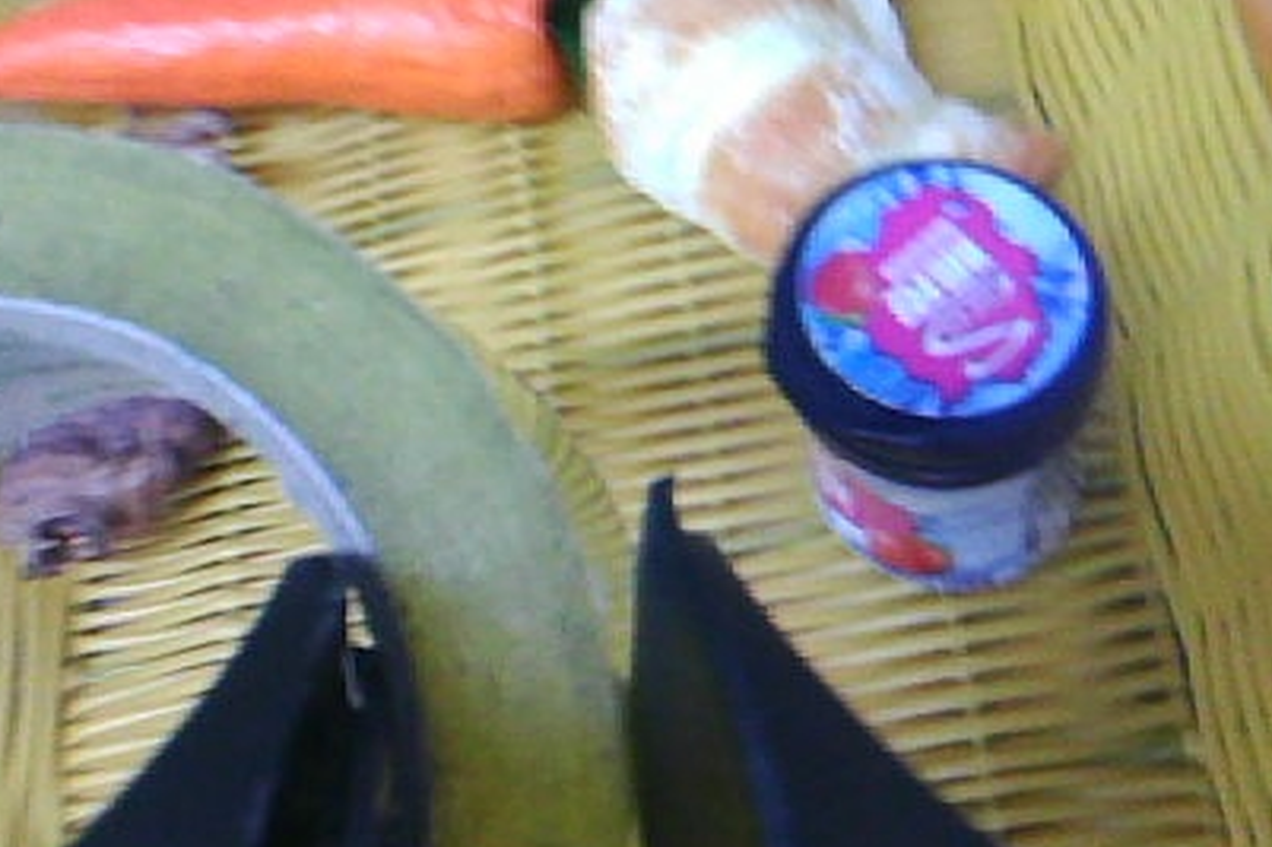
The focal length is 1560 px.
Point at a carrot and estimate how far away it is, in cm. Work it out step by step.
Position in the image: (268, 33)
Opposite edges: (1, 25), (553, 25)
Apparent size = 553 − 1 = 552 px
Real size ≈ 12.2 cm
Distance = focal length × real size ÷ apparent size = 1560 × 12.2 ÷ 552 = 34.5 cm
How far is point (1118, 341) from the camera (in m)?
0.282
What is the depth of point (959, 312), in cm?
21.9
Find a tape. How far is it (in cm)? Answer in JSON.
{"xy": [77, 277], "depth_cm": 10.5}
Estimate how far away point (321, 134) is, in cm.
36.0
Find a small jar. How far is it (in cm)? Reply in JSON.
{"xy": [937, 347], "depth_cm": 21.8}
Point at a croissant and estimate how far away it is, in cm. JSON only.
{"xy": [772, 42], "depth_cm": 27.4}
